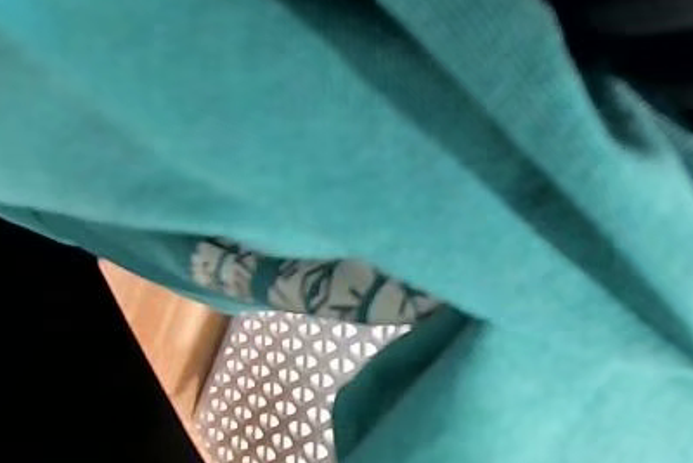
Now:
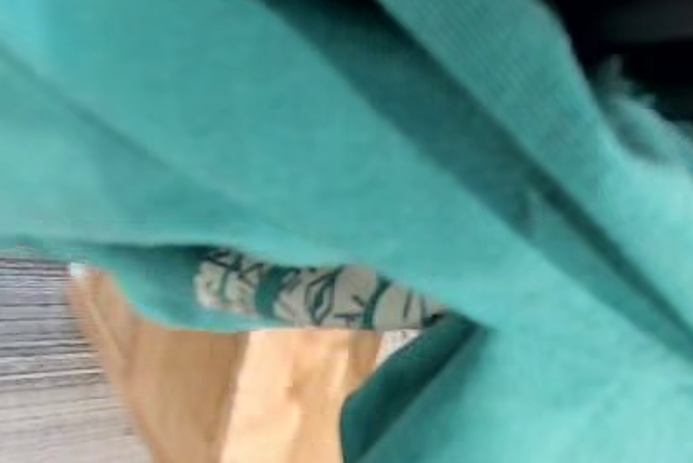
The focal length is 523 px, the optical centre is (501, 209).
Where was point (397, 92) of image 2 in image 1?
moved
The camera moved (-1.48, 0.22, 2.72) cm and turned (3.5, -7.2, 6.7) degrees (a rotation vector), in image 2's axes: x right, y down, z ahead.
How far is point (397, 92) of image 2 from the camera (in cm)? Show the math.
Match in image 1: it moved, so can't triangulate
Depth ≈ 6.6 cm
